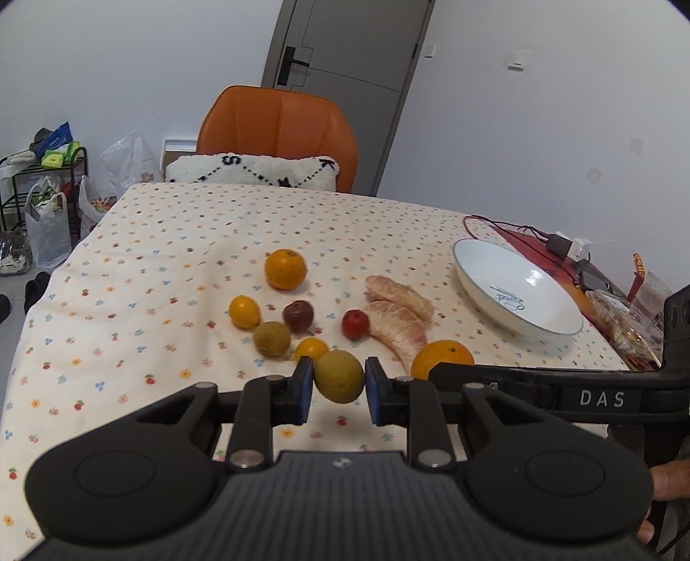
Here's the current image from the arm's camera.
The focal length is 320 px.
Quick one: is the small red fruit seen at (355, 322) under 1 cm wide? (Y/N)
N
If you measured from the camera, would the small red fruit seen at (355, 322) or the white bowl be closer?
small red fruit
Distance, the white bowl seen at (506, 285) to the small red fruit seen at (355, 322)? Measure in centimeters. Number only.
28.3
